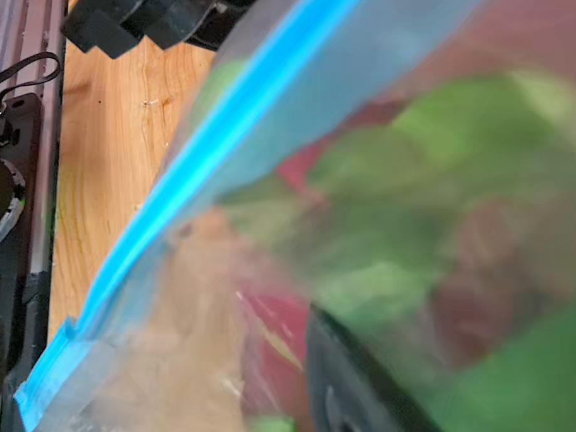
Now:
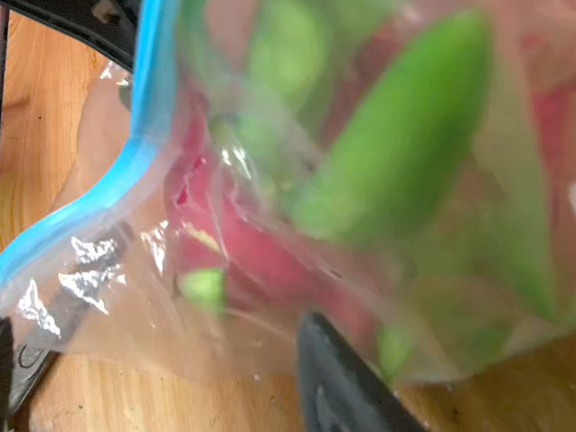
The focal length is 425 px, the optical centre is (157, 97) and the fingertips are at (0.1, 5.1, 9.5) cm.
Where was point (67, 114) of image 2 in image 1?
[126, 98]
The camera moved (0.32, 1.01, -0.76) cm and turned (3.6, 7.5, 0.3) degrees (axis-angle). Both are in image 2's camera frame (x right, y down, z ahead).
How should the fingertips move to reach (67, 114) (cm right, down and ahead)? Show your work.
In image 1: (126, 98)
Lens distortion: small, but non-square pixels can throw off triangulation
Estimated depth ≈ 34.4 cm
Right of the camera = (x - centre x) * depth / focal length = (67 - 157) * 34.4 / 425 = -7.3 cm
Down from the camera = (y - centre y) * depth / focal length = (114 - 97) * 34.4 / 425 = 1.4 cm
Offset = (right, down, depth) - fingertips = (-7.3, 1.4, 34.4) - (0.1, 5.1, 9.5) = (-7.4, -3.7, 24.9) cm
Between the fingers? no
